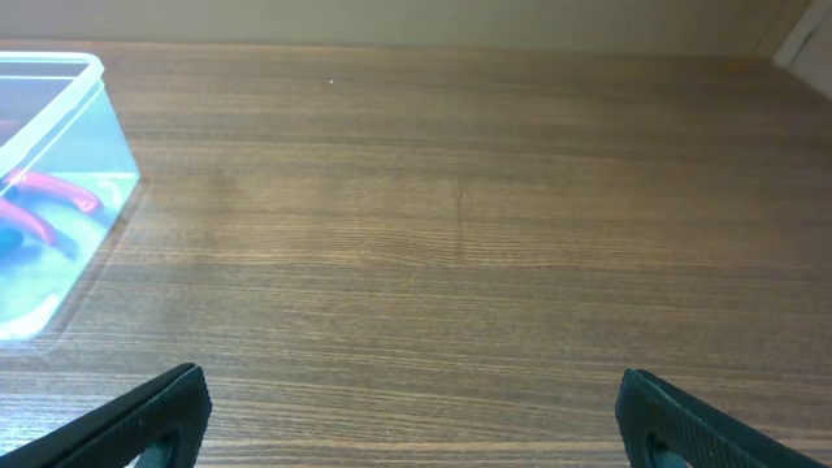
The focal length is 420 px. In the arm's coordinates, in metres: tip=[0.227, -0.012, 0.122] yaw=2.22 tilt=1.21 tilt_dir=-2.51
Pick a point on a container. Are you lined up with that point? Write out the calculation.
Container: pixel (68, 164)
Going straight down, the gripper lands: below the image
Offset right in the image ≈ -0.229 m
Offset up in the image ≈ 0.186 m
Image right, in the arm's axes = (cos(yaw), sin(yaw)) = (cos(2.22), sin(2.22)) = (-0.605, 0.797)
Image up, in the arm's axes = (-sin(yaw), cos(yaw)) = (-0.797, -0.605)
Move = offset right × image right + offset up × image up = -0.229 × (-0.605, 0.797) + 0.186 × (-0.797, -0.605) = (-0.010, -0.295) m
New position = tip + move = (0.227, -0.012) + (-0.010, -0.295) = (0.217, -0.307) m
Distance to move = √((-0.010)² + (-0.295)²) = 0.295 m
Lined up (within 0.02 m)? 0.295 ≥ 0.02, so no
